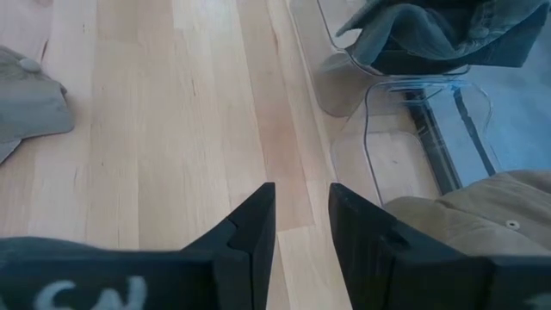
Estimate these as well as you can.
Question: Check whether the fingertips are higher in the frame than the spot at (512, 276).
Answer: Yes.

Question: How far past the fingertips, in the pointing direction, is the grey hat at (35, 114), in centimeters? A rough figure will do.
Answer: Around 16 cm.

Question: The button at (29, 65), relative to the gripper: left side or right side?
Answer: Left.

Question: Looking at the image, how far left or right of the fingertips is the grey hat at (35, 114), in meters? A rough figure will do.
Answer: Left 0.24 m.

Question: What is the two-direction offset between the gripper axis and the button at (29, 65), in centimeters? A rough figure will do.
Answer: Left 27 cm, up 4 cm.

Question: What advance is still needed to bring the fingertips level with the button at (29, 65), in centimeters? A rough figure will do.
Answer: Around 21 cm.

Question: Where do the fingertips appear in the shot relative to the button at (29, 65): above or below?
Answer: Below.

